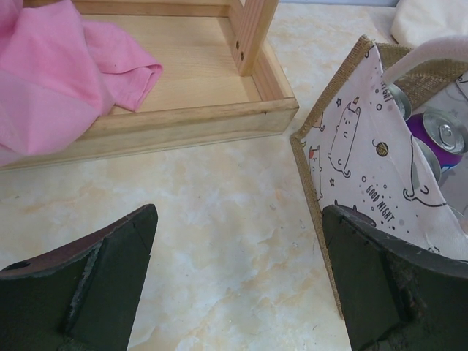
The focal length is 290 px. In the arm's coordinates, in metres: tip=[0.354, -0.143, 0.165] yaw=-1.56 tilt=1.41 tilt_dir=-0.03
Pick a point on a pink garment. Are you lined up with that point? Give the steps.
Pink garment: pixel (69, 67)
Going straight down, the gripper lands at: (207, 272)
Gap right in the image: about -0.149 m
Gap up in the image: about 0.164 m
Image right, in the arm's axes = (cos(yaw), sin(yaw)) = (cos(-1.56), sin(-1.56)) = (0.011, -1.000)
Image up, in the arm's axes = (-sin(yaw), cos(yaw)) = (1.000, 0.011)
Move = gap right * image right + gap up * image up = -0.149 * (0.011, -1.000) + 0.164 * (1.000, 0.011) = (0.162, 0.151) m
New position = tip + move = (0.354, -0.143) + (0.162, 0.151) = (0.516, 0.008) m
Length of the move = sqrt(0.162^2 + 0.151^2) = 0.221 m
Lined up (within 0.02 m)? 0.221 >= 0.02, so no
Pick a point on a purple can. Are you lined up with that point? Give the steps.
Purple can: pixel (441, 131)
Going straight down, the gripper lands at: (207, 272)
Gap right in the image: about 0.202 m
Gap up in the image: about 0.115 m
Image right, in the arm's axes = (cos(yaw), sin(yaw)) = (cos(-1.56), sin(-1.56)) = (0.011, -1.000)
Image up, in the arm's axes = (-sin(yaw), cos(yaw)) = (1.000, 0.011)
Move = gap right * image right + gap up * image up = 0.202 * (0.011, -1.000) + 0.115 * (1.000, 0.011) = (0.117, -0.201) m
New position = tip + move = (0.354, -0.143) + (0.117, -0.201) = (0.471, -0.344) m
Length of the move = sqrt(0.117^2 + (-0.201)^2) = 0.233 m
Lined up (within 0.02 m)? 0.233 >= 0.02, so no
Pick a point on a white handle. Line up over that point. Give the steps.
White handle: pixel (452, 47)
Going straight down, the gripper lands at: (207, 272)
Gap right in the image: about 0.093 m
Gap up in the image: about 0.068 m
Image right, in the arm's axes = (cos(yaw), sin(yaw)) = (cos(-1.56), sin(-1.56)) = (0.011, -1.000)
Image up, in the arm's axes = (-sin(yaw), cos(yaw)) = (1.000, 0.011)
Move = gap right * image right + gap up * image up = 0.093 * (0.011, -1.000) + 0.068 * (1.000, 0.011) = (0.069, -0.092) m
New position = tip + move = (0.354, -0.143) + (0.069, -0.092) = (0.423, -0.235) m
Length of the move = sqrt(0.069^2 + (-0.092)^2) = 0.115 m
Lined up to begin with (within 0.02 m)? 0.115 >= 0.02, so no
